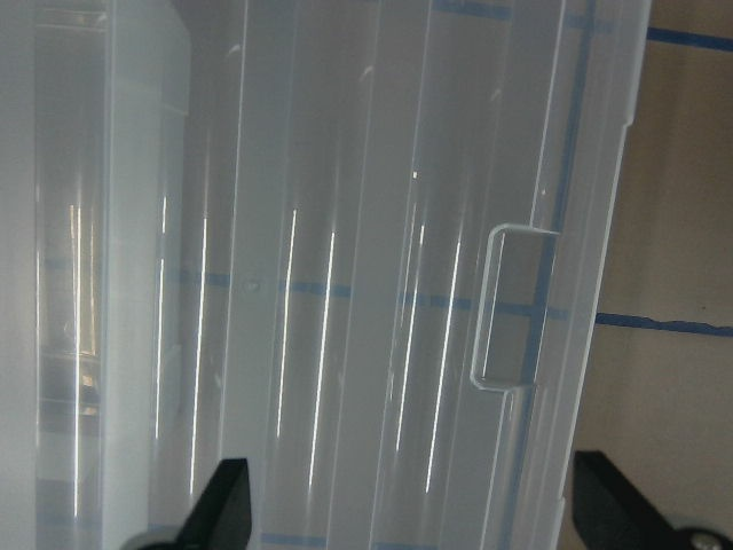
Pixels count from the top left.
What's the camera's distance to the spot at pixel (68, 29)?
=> 413 millimeters
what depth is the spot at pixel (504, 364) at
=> 471 millimeters
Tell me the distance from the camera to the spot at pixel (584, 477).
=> 137 millimeters
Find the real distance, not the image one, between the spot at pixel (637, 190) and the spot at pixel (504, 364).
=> 186 millimeters
